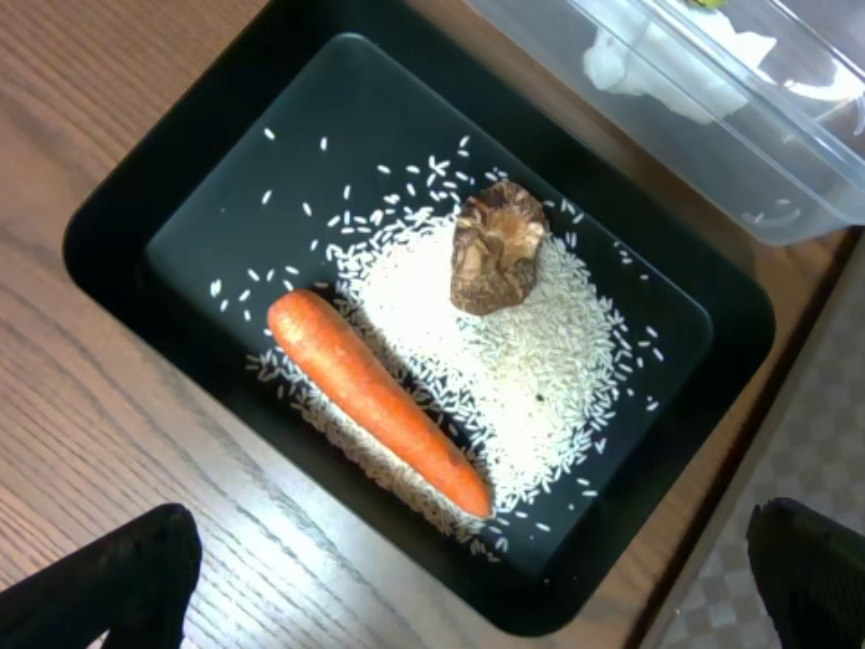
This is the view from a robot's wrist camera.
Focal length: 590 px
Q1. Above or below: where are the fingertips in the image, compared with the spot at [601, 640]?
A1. above

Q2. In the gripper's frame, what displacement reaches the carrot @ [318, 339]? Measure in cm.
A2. 6.8 left, 4.5 down, 15.3 forward

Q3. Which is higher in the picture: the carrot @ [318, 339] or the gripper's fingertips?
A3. the carrot @ [318, 339]

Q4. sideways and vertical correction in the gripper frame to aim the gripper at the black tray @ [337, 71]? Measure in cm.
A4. 7.0 left, 5.8 up

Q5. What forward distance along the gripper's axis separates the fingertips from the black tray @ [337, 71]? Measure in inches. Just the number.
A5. 9.9

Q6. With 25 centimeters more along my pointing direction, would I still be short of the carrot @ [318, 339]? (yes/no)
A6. no

